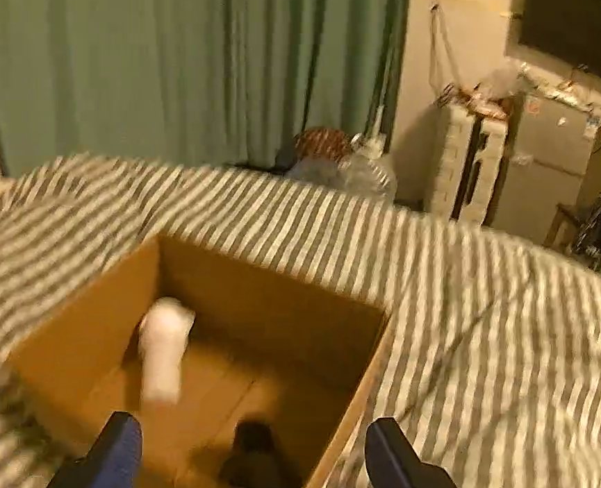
The camera depth at point column 407, row 135 is 2.2 m.
Point column 442, row 29 lies at roughly 1.9 m from the camera.
Between point column 178, row 153 and point column 144, row 83, the one closer to the camera is point column 144, row 83.
The camera is separated from point column 290, row 57 by 2.2 m.
Along the camera's viewing axis, point column 246, row 157 is 2.5 m out.
The range from the camera to point column 244, row 177 is 0.7 m.
